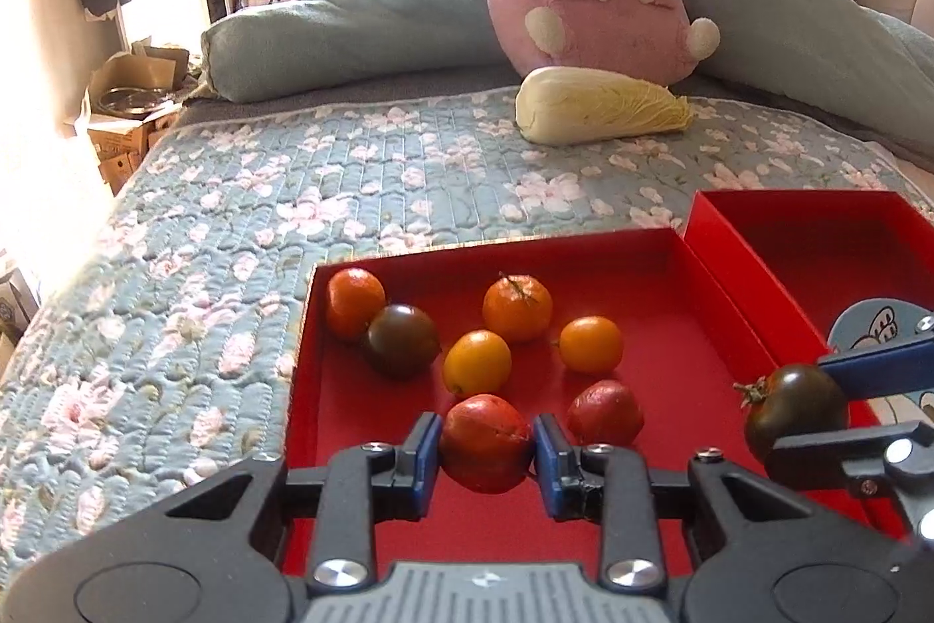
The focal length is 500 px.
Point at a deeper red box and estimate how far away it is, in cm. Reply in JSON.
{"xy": [795, 258], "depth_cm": 33.9}
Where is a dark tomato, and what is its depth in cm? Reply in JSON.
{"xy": [799, 400], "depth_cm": 13.1}
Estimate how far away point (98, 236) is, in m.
0.378
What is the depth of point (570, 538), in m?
0.200
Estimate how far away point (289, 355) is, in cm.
28.2
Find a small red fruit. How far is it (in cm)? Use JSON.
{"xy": [485, 442], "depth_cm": 13.8}
